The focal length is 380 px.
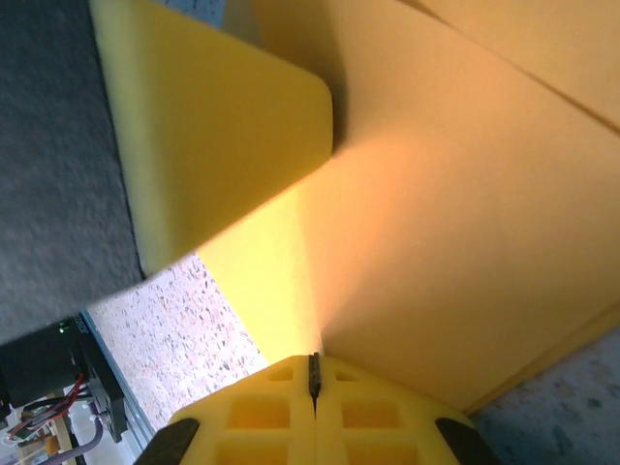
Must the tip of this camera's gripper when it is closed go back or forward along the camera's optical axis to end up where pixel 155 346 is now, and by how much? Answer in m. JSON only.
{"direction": "forward", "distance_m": 0.108}

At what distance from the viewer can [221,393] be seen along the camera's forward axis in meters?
0.07

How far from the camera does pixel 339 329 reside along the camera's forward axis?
0.09m

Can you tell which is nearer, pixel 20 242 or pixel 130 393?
pixel 20 242

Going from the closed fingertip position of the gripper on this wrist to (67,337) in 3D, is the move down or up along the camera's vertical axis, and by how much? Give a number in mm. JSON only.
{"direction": "down", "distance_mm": 59}

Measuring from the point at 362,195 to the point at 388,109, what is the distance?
16mm

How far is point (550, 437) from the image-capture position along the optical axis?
57 millimetres

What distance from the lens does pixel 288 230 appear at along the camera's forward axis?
0.09 metres

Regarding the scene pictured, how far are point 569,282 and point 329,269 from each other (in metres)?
0.05

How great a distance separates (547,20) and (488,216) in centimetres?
2.6

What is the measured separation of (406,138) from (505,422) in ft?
0.16

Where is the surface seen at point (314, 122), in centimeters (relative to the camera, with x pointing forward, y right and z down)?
(6.5, 0.1, -1.9)

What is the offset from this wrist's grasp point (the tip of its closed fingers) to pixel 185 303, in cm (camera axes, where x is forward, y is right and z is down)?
(6.1, -5.3, -0.7)

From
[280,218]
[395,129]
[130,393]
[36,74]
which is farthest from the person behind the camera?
[130,393]

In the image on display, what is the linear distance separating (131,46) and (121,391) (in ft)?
1.08

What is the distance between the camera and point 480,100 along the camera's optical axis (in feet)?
0.17

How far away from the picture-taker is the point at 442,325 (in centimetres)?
6.6

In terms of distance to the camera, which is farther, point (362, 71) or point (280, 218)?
point (280, 218)

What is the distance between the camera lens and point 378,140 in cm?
6.7

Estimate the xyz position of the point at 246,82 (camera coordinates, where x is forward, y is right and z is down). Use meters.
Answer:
(0.053, -0.009, -0.021)

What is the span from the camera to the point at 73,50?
0.04 meters

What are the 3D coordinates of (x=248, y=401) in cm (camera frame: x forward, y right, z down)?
(7.0, -1.2, 3.1)

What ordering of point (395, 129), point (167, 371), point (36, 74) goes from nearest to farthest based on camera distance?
point (36, 74), point (395, 129), point (167, 371)

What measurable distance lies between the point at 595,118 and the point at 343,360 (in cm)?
6.7

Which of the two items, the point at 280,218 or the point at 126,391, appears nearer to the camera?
the point at 280,218

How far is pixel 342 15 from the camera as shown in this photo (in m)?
0.07

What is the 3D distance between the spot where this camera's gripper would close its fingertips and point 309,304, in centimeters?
1.8
